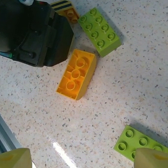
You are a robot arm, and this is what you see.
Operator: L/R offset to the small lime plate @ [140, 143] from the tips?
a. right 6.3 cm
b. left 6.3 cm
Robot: a
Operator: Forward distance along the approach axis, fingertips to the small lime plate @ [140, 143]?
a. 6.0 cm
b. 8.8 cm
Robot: b
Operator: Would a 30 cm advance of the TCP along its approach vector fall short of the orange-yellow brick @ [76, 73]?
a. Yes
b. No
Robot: b
